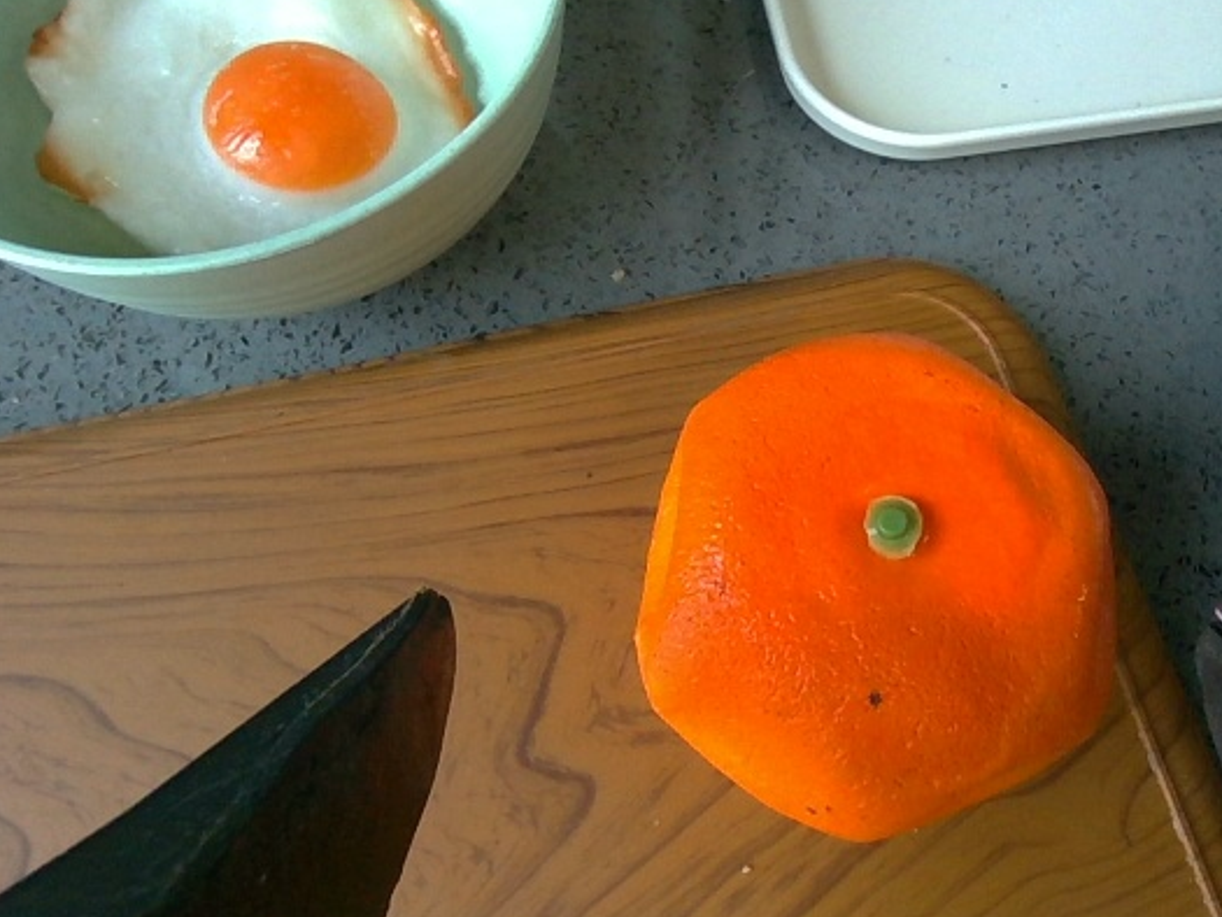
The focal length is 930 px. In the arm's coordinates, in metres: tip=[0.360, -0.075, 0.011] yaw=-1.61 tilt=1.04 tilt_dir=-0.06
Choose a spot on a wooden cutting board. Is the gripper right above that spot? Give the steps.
Wooden cutting board: at (192, 550)
Spot straight below the gripper: (802, 657)
Error right in the image ~ -0.105 m
Error up in the image ~ 0.031 m
Image right, in the arm's axes = (cos(yaw), sin(yaw)) = (cos(-1.61), sin(-1.61)) = (-0.039, -0.999)
Image up, in the arm's axes = (-sin(yaw), cos(yaw)) = (0.999, -0.039)
Move = error right * image right + error up * image up = -0.105 * (-0.039, -0.999) + 0.031 * (0.999, -0.039) = (0.035, 0.104) m
Goal = tip + move = (0.360, -0.075) + (0.035, 0.104) = (0.395, 0.029) m
Distance to move = sqrt(0.035**2 + 0.104**2) = 0.110 m
Lined up (within 0.02 m)? 0.110 >= 0.02, so no
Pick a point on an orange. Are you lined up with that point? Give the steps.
Orange: at (874, 636)
Spot straight below the gripper: (802, 657)
Error right in the image ~ 0.009 m
Error up in the image ~ 0.002 m
Image right, in the arm's axes = (cos(yaw), sin(yaw)) = (cos(-1.61), sin(-1.61)) = (-0.039, -0.999)
Image up, in the arm's axes = (-sin(yaw), cos(yaw)) = (0.999, -0.039)
Move = error right * image right + error up * image up = 0.009 * (-0.039, -0.999) + 0.002 * (0.999, -0.039) = (0.002, -0.009) m
Goal = tip + move = (0.360, -0.075) + (0.002, -0.009) = (0.362, -0.084) m
Distance to move = sqrt(0.002**2 + (-0.009)**2) = 0.009 m
Lined up (within 0.02 m)? 0.009 < 0.02, so yes
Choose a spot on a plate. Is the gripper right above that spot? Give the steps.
Plate: at (962, 3)
Spot straight below the gripper: (802, 657)
Error right in the image ~ 0.052 m
Error up in the image ~ 0.187 m
Image right, in the arm's axes = (cos(yaw), sin(yaw)) = (cos(-1.61), sin(-1.61)) = (-0.039, -0.999)
Image up, in the arm's axes = (-sin(yaw), cos(yaw)) = (0.999, -0.039)
Move = error right * image right + error up * image up = 0.052 * (-0.039, -0.999) + 0.187 * (0.999, -0.039) = (0.185, -0.059) m
Goal = tip + move = (0.360, -0.075) + (0.185, -0.059) = (0.545, -0.134) m
Distance to move = sqrt(0.185**2 + (-0.059)**2) = 0.194 m
Lined up (within 0.02 m)? 0.194 >= 0.02, so no
